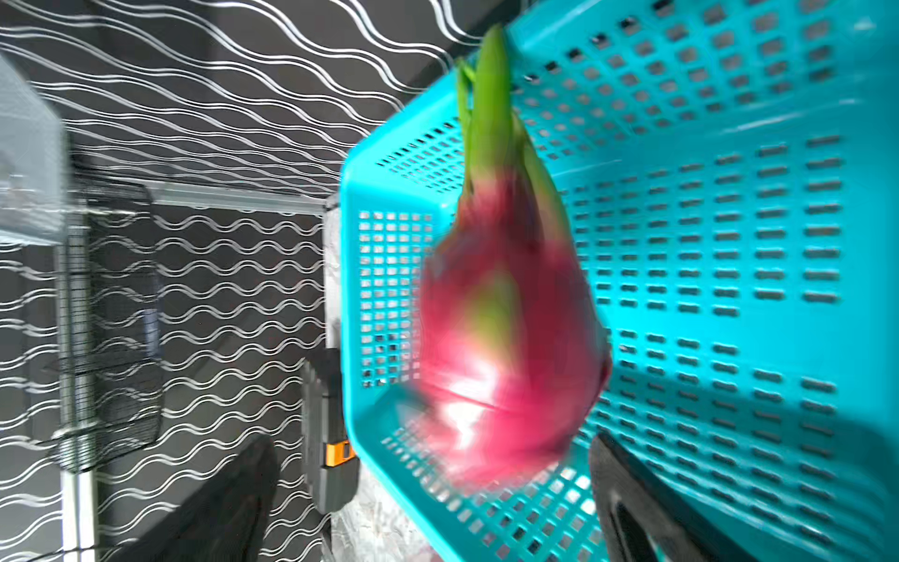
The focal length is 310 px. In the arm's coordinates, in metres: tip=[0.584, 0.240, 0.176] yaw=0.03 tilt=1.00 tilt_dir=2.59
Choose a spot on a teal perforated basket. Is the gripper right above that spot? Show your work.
Teal perforated basket: pixel (710, 118)
Going straight down, the gripper lands at: (643, 370)
Gap right in the picture ~ 0.034 m
Gap up in the picture ~ 0.128 m
Picture right, in the arm's axes = (cos(yaw), sin(yaw)) = (cos(0.03), sin(0.03)) = (1.000, 0.030)
Picture up, in the arm's axes = (-sin(yaw), cos(yaw)) = (-0.030, 1.000)
Move = gap right * picture right + gap up * picture up = 0.034 * (1.000, 0.030) + 0.128 * (-0.030, 1.000) = (0.030, 0.129) m
New position = tip + move = (0.584, 0.240) + (0.030, 0.129) = (0.614, 0.369) m
Distance to move = sqrt(0.030**2 + 0.129**2) = 0.132 m
Lined up (within 0.02 m)? 0.132 >= 0.02, so no
